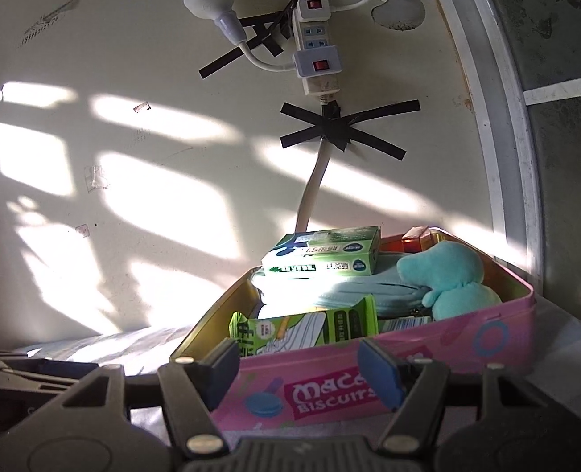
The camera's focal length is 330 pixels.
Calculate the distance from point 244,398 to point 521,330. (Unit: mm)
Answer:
Around 215 millimetres, point to point.
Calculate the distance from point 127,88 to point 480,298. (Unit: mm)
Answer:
Around 617 millimetres, point to point.
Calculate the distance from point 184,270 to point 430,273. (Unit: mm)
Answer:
Around 429 millimetres, point to point.
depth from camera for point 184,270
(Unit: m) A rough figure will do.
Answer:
Its depth is about 0.57 metres.
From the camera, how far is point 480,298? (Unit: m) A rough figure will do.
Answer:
It's about 0.24 metres away.
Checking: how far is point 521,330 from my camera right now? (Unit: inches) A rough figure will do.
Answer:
Point 521,330 sits about 8 inches away.
